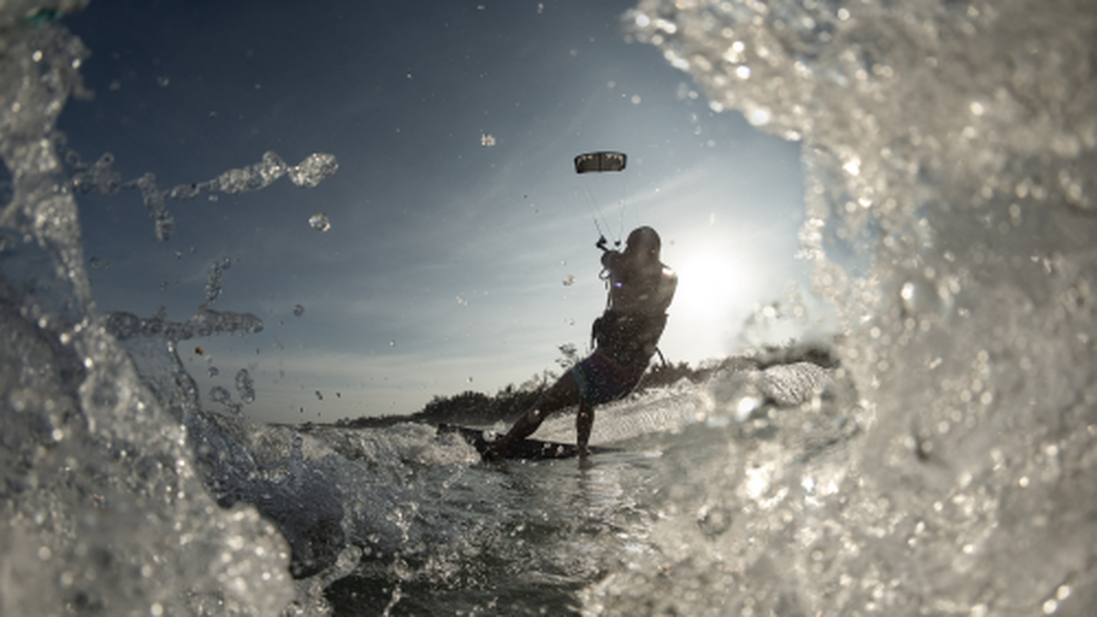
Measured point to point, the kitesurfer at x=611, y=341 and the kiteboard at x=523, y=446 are 96.3cm apart.
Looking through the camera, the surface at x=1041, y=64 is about 112.8cm away.
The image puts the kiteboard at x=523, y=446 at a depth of 383.4cm.
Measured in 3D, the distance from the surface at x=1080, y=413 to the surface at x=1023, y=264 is 29.7cm.
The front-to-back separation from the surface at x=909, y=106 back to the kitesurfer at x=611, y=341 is 218.4cm.
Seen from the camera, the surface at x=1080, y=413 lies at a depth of 114.1cm.
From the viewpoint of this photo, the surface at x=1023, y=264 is 118.1cm away.
